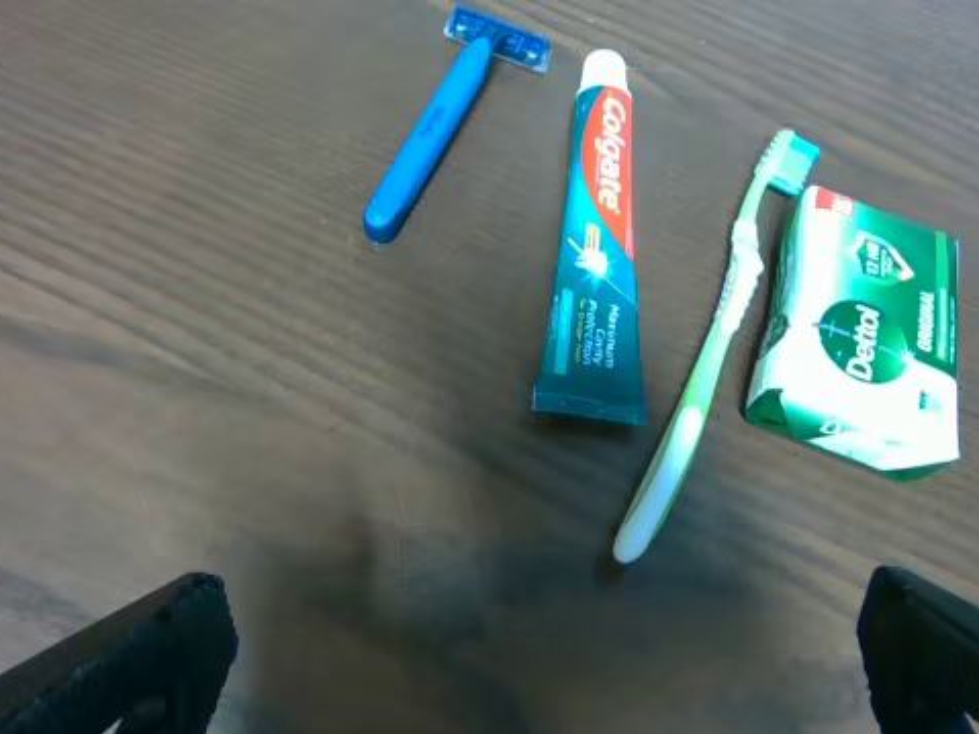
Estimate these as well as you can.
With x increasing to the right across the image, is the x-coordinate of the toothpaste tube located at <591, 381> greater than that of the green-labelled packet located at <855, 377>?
No
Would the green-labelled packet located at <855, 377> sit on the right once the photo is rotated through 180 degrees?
No
